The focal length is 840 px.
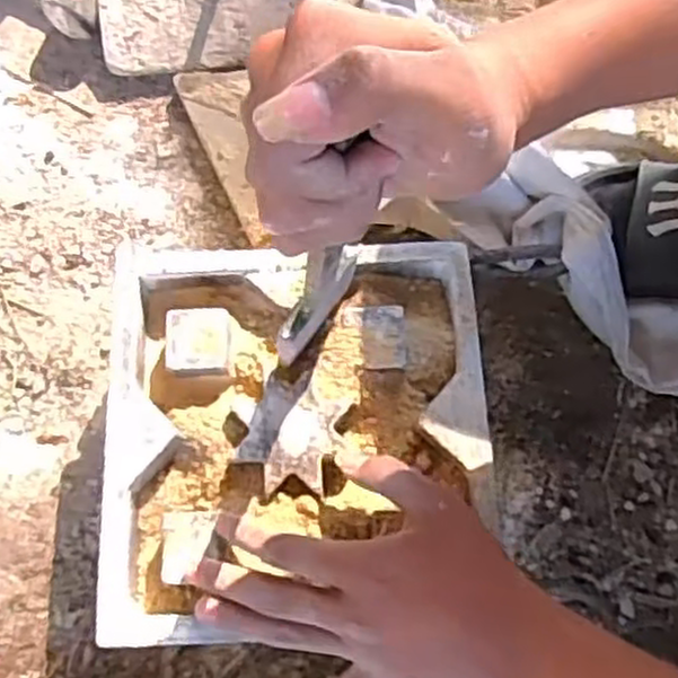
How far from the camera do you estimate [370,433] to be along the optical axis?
21.15 inches

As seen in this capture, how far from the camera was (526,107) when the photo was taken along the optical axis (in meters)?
0.29

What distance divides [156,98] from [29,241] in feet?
0.54

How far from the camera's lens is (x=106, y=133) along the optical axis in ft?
2.31

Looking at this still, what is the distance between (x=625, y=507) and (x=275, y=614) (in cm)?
29.4

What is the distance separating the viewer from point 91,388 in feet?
2.15

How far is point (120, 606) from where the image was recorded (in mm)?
496

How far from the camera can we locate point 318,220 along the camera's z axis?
26.6cm

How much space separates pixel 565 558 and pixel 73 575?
35.1cm

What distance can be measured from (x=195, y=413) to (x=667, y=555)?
1.142ft

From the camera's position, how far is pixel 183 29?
69.3 cm

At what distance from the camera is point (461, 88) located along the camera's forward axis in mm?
233

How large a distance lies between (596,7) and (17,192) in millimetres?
541

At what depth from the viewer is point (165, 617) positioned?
505mm

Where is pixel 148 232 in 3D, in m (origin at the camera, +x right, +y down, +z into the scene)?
(-0.159, -0.091, 0.686)

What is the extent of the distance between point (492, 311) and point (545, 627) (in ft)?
0.96

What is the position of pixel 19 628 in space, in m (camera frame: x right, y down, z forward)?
(-0.226, 0.198, 0.620)

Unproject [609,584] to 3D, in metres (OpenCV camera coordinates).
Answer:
(0.187, 0.164, 0.629)
